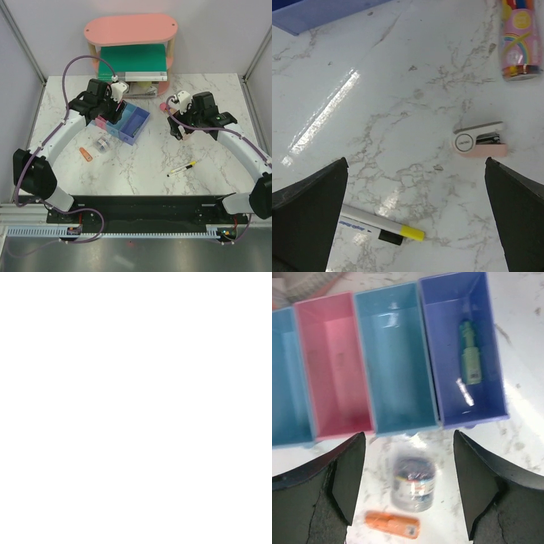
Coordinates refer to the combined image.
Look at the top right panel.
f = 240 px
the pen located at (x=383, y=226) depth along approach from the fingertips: 3 centimetres
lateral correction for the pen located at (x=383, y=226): left
